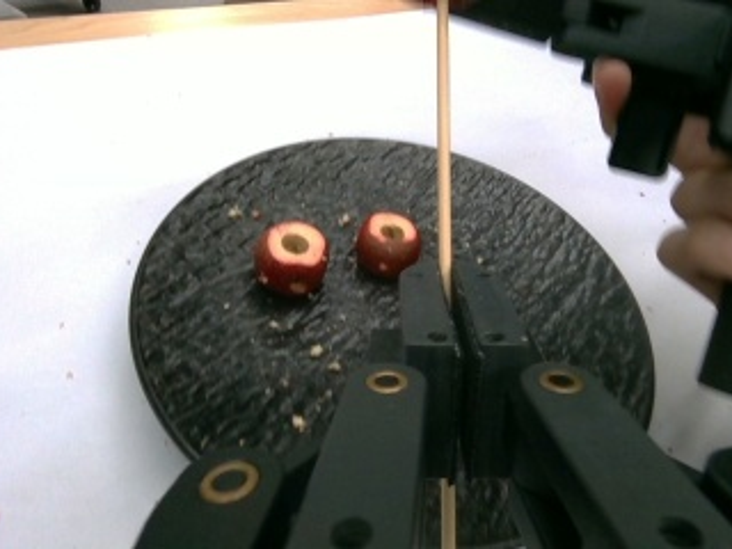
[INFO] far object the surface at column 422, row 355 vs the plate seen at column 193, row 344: plate seen at column 193, row 344
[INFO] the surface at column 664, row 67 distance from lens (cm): 13.4
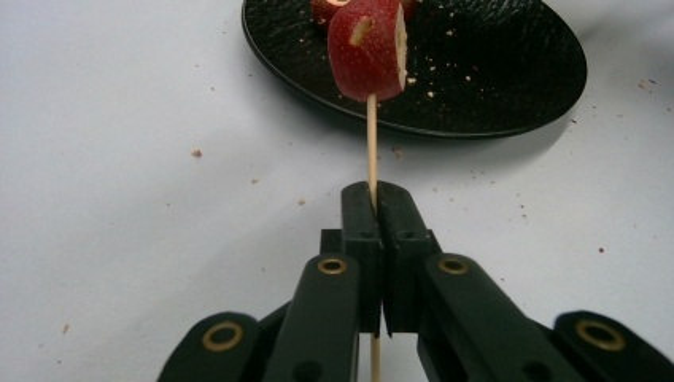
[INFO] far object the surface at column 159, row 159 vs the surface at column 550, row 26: surface at column 550, row 26
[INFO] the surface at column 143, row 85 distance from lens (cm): 18.8
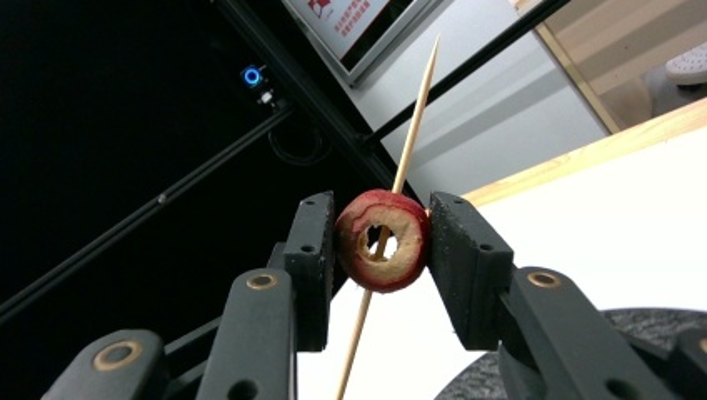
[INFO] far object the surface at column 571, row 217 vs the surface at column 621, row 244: surface at column 571, row 217
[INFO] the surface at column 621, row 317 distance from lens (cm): 17.2
